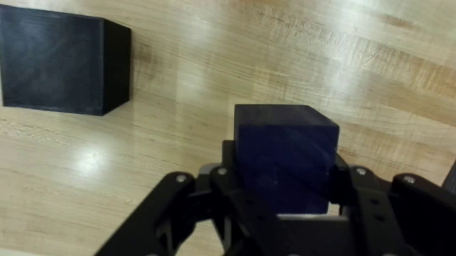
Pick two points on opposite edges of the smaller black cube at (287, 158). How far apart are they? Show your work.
Actual size ≈ 5.1 cm
Endpoints: (234, 157), (335, 160)
Size in pixels = √((335 - 234)² + (160 - 157)²) = 101 px
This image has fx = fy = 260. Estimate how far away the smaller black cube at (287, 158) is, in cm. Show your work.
Distance from the camera = focal length · actual size / size in pixels = 260 · 5.1 / 101 = 13.1 cm
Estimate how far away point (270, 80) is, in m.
0.254
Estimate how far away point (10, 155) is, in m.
0.259
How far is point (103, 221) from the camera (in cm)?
28.4
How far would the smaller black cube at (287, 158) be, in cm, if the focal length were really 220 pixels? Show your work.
Distance from the camera = focal length · actual size / size in pixels = 220 · 5.1 / 101 = 11.1 cm
